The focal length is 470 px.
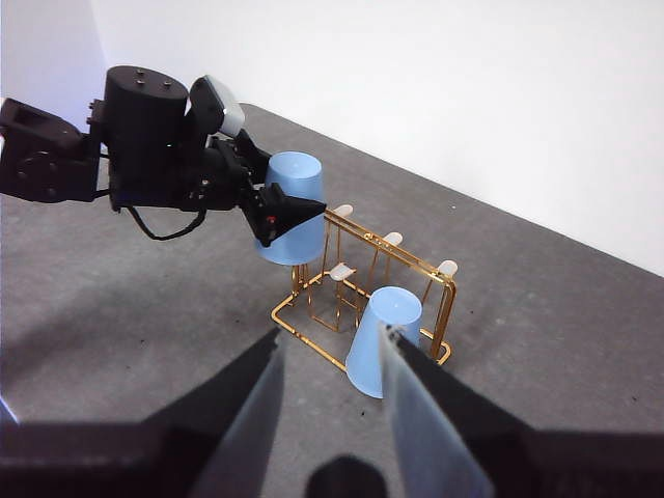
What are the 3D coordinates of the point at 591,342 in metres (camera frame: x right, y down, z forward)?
(0.349, 0.133, 0.653)

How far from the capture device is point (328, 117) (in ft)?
3.36

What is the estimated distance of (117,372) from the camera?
0.57 m

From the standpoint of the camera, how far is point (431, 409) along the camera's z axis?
90 mm

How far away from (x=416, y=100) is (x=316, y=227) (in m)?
0.47

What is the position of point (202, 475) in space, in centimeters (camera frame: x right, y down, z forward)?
(-2.0, 3.4, 6.9)

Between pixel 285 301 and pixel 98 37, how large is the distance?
984 mm

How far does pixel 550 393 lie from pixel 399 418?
556 millimetres

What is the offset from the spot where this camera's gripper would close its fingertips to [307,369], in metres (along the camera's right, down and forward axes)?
(-0.042, 0.125, 0.466)

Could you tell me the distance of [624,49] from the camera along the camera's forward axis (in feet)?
2.12

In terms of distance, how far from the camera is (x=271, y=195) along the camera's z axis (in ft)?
1.42

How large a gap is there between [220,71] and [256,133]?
8.70 inches

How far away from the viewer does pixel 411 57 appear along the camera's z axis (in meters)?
0.84

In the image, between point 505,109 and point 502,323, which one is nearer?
point 502,323

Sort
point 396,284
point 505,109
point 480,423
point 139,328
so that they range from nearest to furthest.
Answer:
point 480,423 < point 139,328 < point 396,284 < point 505,109

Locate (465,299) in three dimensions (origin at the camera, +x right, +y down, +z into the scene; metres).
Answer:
(0.188, 0.078, 0.701)

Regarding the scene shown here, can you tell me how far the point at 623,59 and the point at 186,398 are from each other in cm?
76.4

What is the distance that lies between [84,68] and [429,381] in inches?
54.67

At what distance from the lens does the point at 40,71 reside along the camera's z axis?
3.668 feet

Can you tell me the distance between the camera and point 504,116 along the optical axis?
2.617ft

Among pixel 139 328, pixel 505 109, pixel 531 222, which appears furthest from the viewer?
pixel 531 222

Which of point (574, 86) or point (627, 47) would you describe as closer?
point (627, 47)

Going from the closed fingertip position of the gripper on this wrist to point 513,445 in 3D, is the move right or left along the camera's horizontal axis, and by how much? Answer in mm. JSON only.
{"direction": "right", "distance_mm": 21}

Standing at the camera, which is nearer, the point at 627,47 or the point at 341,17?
the point at 627,47

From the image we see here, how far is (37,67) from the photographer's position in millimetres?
1107

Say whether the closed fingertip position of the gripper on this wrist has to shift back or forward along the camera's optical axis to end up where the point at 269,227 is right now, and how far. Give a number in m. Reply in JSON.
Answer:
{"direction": "forward", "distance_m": 0.323}

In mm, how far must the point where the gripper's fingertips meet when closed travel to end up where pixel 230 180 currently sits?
329
